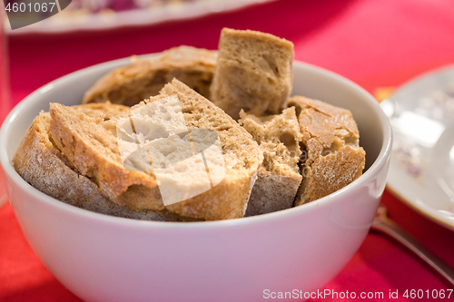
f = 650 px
In camera coordinates, the bread stacked in bowl has a depth of 10 in.
In the depth comparison of the spot at pixel [286, 163] and the spot at pixel [267, 258], the closer one is the spot at pixel [267, 258].
The spot at pixel [119, 152] sits 10 in from the camera.
Looking through the camera, the spot at pixel [312, 252] is about 10 in away.
